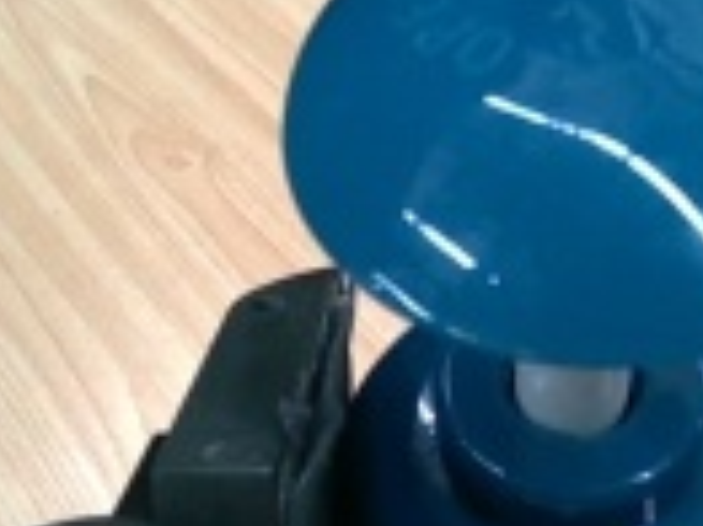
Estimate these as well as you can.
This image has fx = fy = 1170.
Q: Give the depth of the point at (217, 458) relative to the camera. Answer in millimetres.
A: Estimated at 73 mm.
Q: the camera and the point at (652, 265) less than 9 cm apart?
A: yes
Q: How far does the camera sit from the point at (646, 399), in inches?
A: 2.9 in, roughly.
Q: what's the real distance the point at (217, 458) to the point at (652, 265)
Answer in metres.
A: 0.031 m
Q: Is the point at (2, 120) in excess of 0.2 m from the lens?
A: yes
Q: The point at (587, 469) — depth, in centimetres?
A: 7.1 cm from the camera.
